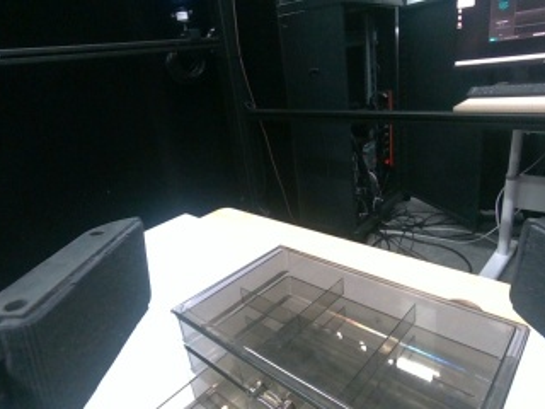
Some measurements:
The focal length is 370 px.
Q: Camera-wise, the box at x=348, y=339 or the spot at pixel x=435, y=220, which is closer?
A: box at x=348, y=339
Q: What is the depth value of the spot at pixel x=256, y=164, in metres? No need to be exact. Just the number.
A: 1.8
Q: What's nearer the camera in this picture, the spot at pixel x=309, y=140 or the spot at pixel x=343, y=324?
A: spot at pixel x=343, y=324
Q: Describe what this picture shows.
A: A clear, smoky-tinted organizer with compartments sits on a white table between dark gripper fingers, with a dark equipment cabinet, loose cables and part of a desk with a screen in the background.
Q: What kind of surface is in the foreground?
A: A white tabletop
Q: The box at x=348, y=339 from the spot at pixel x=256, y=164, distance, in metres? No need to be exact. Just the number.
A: 1.5
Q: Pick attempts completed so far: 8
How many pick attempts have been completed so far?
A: 8 pick attempts
